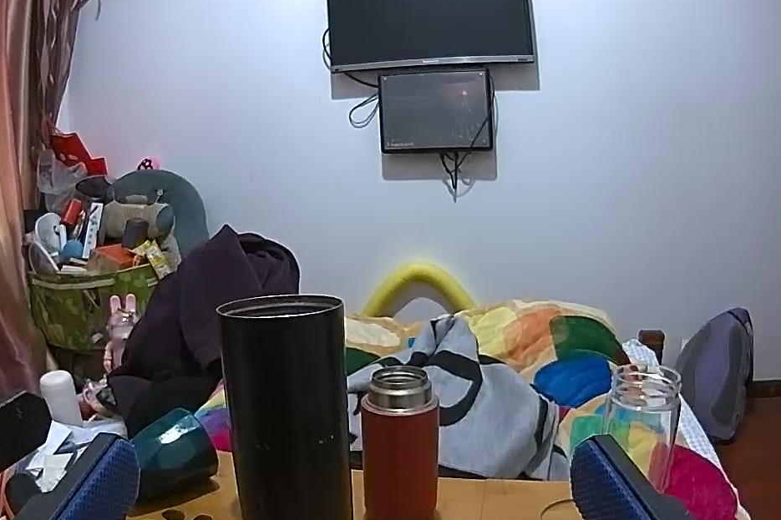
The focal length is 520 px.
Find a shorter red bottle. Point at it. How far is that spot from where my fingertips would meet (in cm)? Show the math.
Where the fingertips would meet: at (353, 439), depth ≈ 12.9 cm
Shorter red bottle: at (401, 426), depth ≈ 37.2 cm
Ahead = object depth - fingertip depth = 37.2 - 12.9 = 24.3 cm
Right of the fingertips ≈ 3.7 cm
Down from the fingertips ≈ 5.8 cm
Total distance = √(ahead² + right² + down²) = √(24.3² + 3.7² + 5.8²) = 25.3 cm
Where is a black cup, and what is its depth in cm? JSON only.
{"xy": [285, 376], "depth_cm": 23.4}
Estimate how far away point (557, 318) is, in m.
1.026
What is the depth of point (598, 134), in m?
1.641
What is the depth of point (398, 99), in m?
1.748
